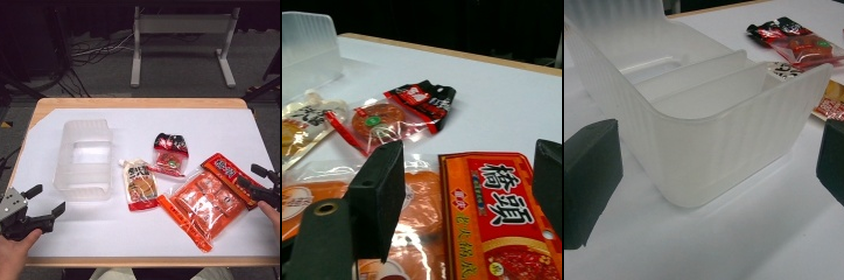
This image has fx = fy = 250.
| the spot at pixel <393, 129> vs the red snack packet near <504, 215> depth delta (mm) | 93 |
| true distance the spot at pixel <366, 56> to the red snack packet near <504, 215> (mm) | 444 |
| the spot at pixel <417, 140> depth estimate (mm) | 290 |
